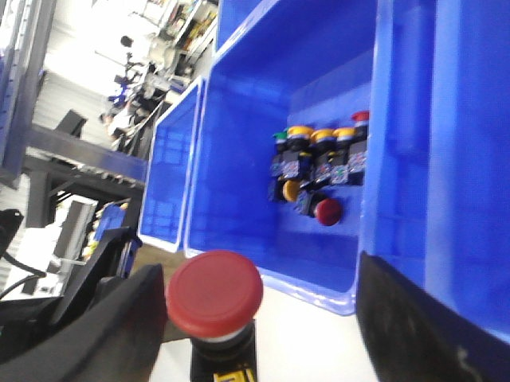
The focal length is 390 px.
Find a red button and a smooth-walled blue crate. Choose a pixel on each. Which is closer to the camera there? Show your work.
Red button: pixel (215, 290), depth ≈ 13.6 cm
Smooth-walled blue crate: pixel (169, 177), depth ≈ 106.0 cm
Compare the depths: 13.6 < 106.0
Answer: red button
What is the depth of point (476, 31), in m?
0.210
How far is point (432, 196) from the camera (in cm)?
20.5
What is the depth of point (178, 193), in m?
1.064
